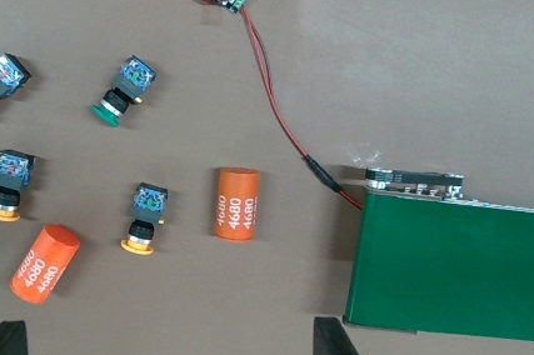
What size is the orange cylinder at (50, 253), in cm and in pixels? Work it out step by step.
True span ≈ 9.0 cm
Edge pixels: (22, 299), (66, 229)
Span in the image = √((66 − 22)² + (299 − 229)²) = 83 px
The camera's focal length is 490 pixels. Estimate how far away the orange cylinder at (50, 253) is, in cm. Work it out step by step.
Depth = focal length × true span ÷ span in the image = 490 × 9.0 ÷ 83 = 53.1 cm
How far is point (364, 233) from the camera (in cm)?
52.8
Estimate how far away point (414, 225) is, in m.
0.525
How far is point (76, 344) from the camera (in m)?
0.602
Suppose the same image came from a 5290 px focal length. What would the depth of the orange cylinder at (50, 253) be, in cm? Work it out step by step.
Depth = focal length × true span ÷ span in the image = 5290 × 9.0 ÷ 83 = 573.6 cm
